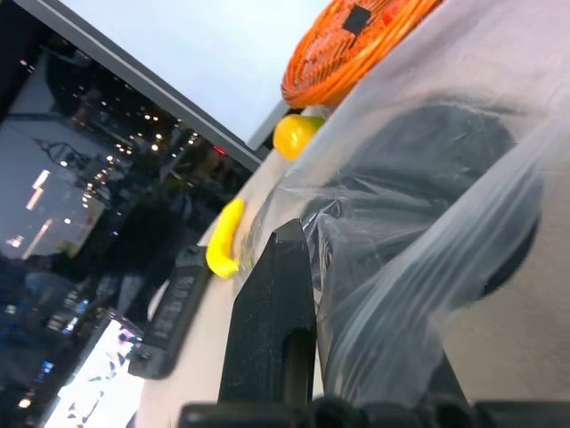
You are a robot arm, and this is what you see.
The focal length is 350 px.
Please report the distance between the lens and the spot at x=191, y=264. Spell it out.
Fifty-six centimetres
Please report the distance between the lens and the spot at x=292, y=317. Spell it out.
Seven centimetres
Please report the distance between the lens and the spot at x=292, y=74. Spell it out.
Fifty-two centimetres
